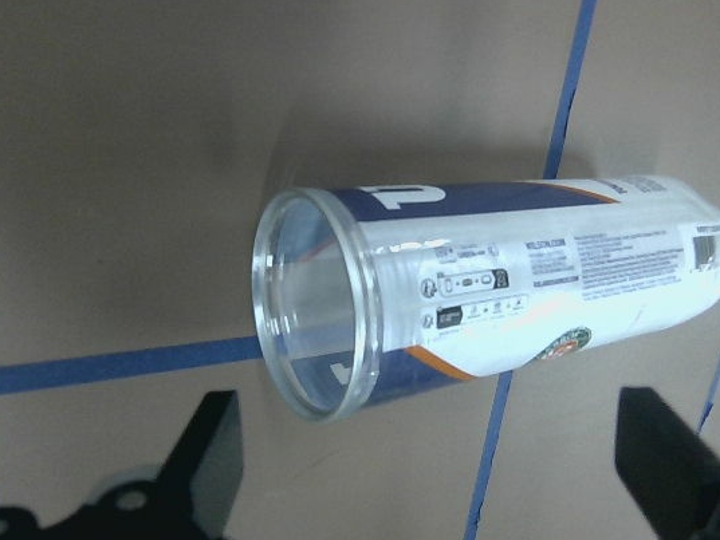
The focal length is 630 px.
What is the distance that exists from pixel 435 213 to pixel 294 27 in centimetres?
7.9

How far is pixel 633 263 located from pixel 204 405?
17.4cm

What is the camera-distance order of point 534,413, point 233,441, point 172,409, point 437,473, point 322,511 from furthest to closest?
1. point 534,413
2. point 437,473
3. point 322,511
4. point 172,409
5. point 233,441

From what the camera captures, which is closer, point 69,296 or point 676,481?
point 676,481

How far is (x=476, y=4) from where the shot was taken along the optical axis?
0.245 metres

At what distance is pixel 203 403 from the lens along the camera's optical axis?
13.8 cm

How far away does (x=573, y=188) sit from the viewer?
0.246 meters

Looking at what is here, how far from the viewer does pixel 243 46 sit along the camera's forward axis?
7.99 inches

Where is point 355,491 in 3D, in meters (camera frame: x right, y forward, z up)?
(-0.002, 0.301, -0.105)

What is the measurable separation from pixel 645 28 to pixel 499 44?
0.322 feet

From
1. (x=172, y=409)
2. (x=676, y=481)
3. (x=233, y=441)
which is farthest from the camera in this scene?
(x=172, y=409)

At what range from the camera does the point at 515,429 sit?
355 mm

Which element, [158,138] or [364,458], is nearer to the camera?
[158,138]

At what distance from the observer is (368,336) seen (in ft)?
0.582

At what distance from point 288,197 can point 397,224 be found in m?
0.044

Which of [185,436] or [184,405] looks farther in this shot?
[184,405]

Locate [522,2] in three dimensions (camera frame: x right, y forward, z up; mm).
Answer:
(68, 257, 112)

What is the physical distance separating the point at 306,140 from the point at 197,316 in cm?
7.4

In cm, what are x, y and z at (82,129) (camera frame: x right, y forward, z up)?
(-8.2, 18.7, 4.2)

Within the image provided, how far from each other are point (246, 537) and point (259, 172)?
15.9 cm

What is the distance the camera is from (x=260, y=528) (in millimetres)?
277

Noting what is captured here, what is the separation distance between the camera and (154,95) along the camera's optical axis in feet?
0.636

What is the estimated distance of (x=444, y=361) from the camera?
0.196 meters
